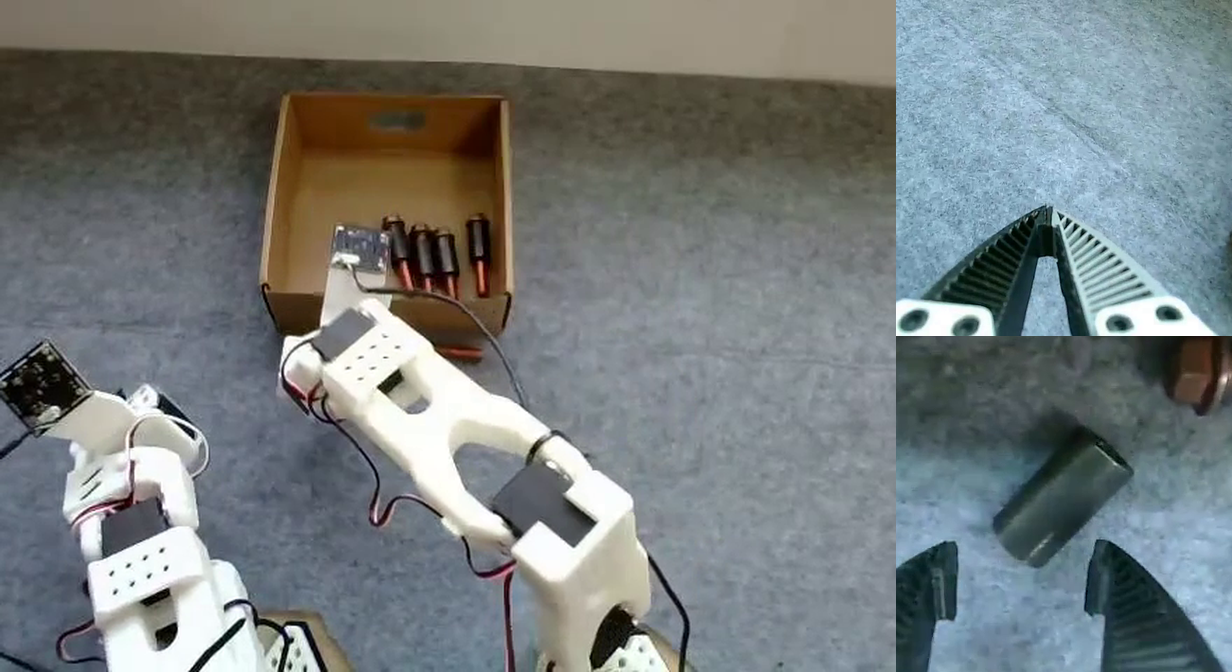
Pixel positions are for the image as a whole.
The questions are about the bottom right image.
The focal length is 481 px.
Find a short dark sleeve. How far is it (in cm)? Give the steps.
Pixel: (1064, 496)
Edge pixels: (1006, 548), (1110, 445)
Apparent size = √((1110 - 1006)² + (548 - 445)²) = 146 px
Actual size ≈ 4.6 cm
Depth = focal length × actual size / apparent size = 481 × 4.6 / 146 = 15.2 cm
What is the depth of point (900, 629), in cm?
9.5
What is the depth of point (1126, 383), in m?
0.14
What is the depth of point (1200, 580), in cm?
14.6
